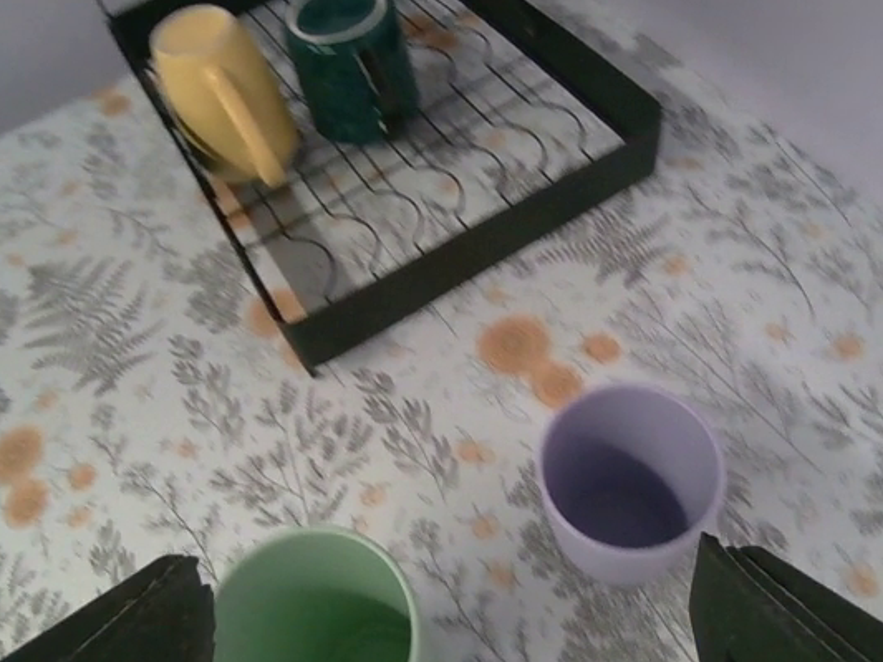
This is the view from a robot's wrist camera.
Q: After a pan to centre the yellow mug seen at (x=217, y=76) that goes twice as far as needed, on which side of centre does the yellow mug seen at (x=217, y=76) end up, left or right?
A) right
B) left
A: A
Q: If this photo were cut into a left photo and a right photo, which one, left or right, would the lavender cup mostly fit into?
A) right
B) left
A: A
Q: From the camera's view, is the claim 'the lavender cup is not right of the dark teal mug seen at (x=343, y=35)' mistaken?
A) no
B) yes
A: B
